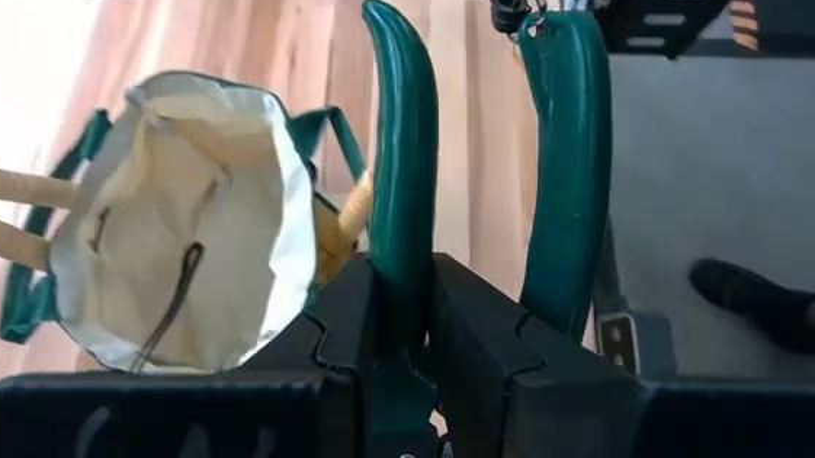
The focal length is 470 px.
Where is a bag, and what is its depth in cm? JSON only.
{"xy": [193, 247], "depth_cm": 39.3}
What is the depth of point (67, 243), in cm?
26.4
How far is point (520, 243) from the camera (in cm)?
39.2
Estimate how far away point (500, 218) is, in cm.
40.0
